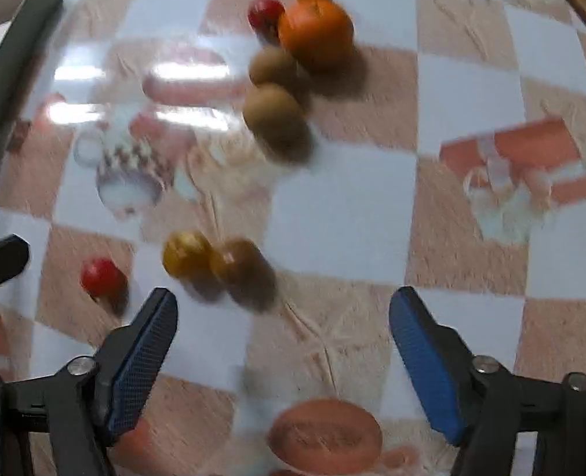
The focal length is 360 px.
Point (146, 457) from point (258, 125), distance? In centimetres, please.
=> 18.1
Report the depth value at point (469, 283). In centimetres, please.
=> 15.3
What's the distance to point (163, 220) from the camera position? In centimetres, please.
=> 17.1
